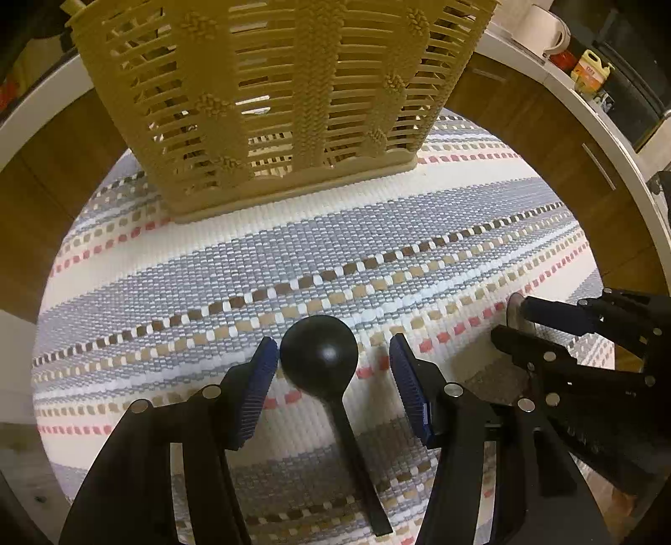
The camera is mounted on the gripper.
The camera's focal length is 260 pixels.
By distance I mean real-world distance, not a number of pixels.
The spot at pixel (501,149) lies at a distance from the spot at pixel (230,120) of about 26.8 centimeters.
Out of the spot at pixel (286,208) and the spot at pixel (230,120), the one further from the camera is the spot at pixel (286,208).
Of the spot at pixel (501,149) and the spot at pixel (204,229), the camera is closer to the spot at pixel (204,229).
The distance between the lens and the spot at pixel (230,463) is 10.2 centimeters.
